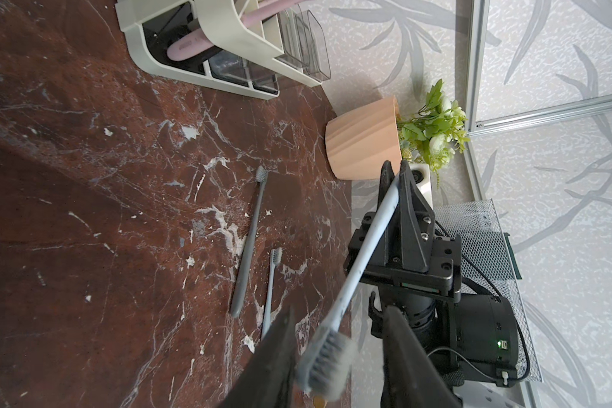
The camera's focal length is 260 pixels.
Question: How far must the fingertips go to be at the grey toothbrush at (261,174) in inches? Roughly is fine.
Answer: 12

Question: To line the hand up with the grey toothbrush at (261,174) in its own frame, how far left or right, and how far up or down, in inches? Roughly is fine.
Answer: left by 4, then down by 3

